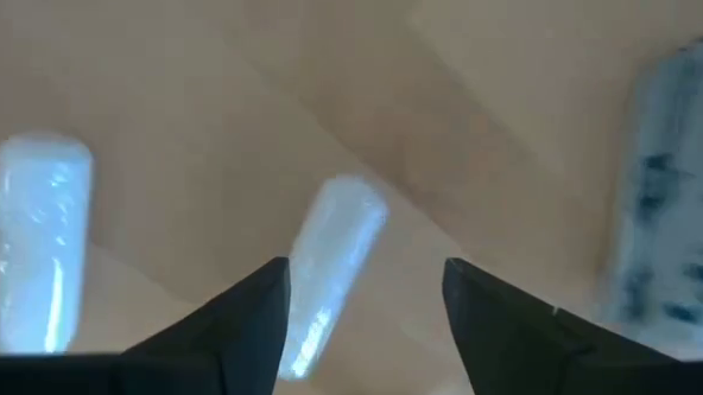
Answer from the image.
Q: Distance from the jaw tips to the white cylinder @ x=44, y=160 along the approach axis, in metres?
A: 0.019 metres
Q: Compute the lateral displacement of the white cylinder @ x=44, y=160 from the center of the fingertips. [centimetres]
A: left by 10.1 centimetres
